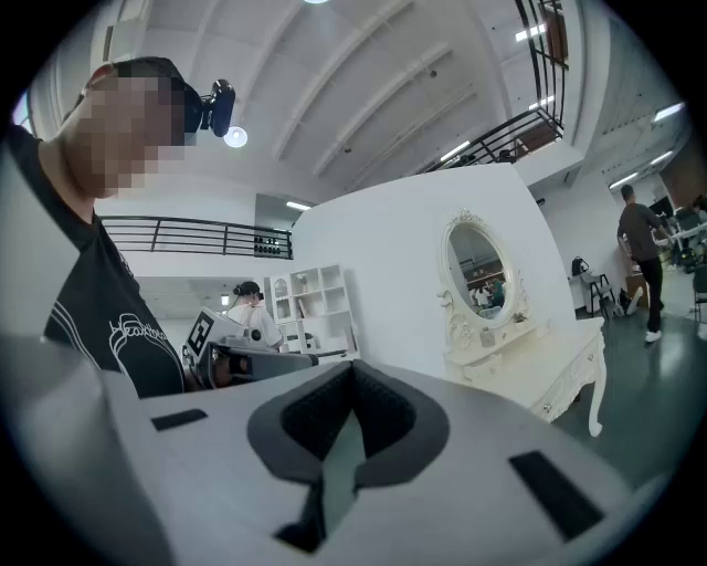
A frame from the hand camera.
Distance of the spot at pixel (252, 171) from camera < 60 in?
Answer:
no
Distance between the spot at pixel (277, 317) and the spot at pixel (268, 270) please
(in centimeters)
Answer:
178.8 cm
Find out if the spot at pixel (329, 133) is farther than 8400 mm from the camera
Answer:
no
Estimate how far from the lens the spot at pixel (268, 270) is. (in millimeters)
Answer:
3421 mm
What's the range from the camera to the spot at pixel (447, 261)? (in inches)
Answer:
31.2 in
